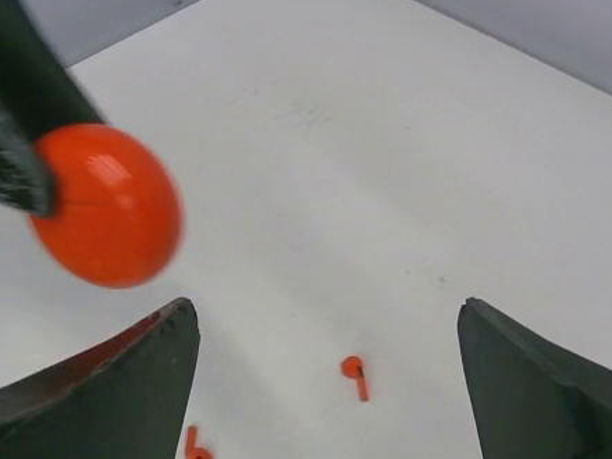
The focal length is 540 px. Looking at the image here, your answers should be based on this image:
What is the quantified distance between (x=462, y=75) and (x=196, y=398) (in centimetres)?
41.8

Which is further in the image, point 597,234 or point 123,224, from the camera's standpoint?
point 597,234

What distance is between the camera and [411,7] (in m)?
0.66

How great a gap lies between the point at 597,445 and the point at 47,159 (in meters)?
0.14

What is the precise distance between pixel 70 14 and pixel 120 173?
2.121ft

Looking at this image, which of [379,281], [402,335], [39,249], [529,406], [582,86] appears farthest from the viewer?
[582,86]

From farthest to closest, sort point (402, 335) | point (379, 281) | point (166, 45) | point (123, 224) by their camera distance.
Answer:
point (166, 45) > point (379, 281) > point (402, 335) > point (123, 224)

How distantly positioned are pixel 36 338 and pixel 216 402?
154mm

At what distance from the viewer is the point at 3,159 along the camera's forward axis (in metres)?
0.14

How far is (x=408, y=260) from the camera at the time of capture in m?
0.44

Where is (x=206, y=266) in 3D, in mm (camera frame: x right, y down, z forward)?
(-81, 31, 449)

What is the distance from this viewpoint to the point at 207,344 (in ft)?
1.33

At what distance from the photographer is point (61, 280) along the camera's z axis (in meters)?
0.45

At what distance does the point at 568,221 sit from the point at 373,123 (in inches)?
8.09

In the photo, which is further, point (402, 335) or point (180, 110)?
point (180, 110)

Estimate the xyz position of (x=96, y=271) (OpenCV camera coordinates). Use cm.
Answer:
(-5.9, 1.2, 15.6)

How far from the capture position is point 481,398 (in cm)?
12.6

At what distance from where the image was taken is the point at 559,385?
3.30 inches

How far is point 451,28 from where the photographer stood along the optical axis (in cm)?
62.5

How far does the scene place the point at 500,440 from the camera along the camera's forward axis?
0.11m

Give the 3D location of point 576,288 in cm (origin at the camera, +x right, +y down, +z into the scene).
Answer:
(21.0, 4.6, 40.7)

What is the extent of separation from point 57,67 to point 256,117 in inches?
15.87

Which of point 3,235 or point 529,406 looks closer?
point 529,406
